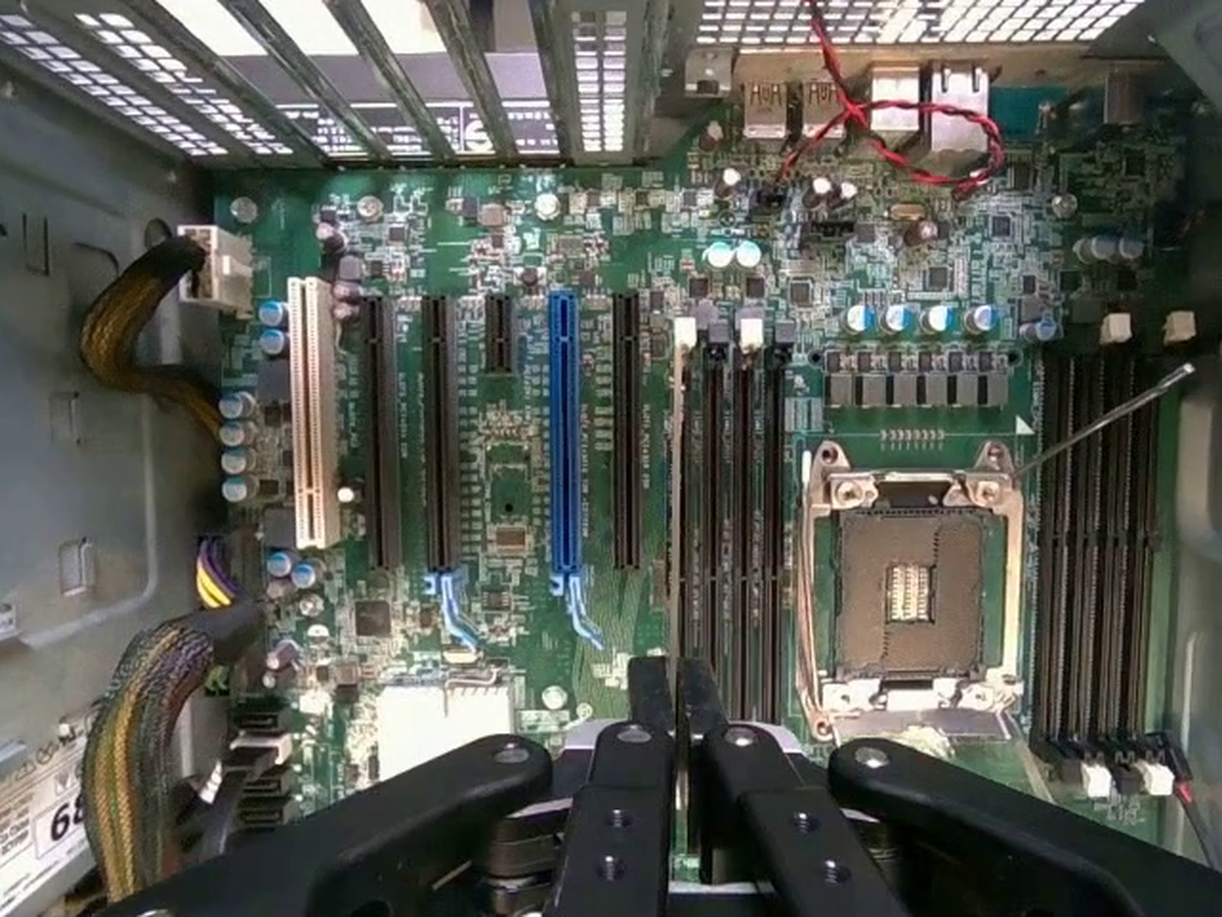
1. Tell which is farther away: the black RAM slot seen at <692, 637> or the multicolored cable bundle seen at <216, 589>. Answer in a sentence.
Seen from the camera, of the black RAM slot seen at <692, 637> and the multicolored cable bundle seen at <216, 589> the further one is the black RAM slot.
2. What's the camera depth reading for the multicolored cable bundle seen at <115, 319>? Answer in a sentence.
The range from the camera to the multicolored cable bundle seen at <115, 319> is 179 millimetres.
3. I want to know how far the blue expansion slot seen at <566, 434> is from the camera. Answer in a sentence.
Relative to the camera, the blue expansion slot seen at <566, 434> sits at a depth of 240 millimetres.
